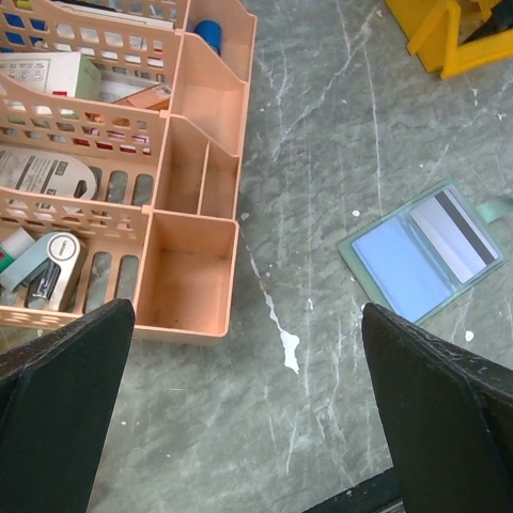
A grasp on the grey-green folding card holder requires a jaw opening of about 0.101 m.
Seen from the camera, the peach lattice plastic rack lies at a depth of 0.374 m.
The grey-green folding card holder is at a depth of 0.405 m.
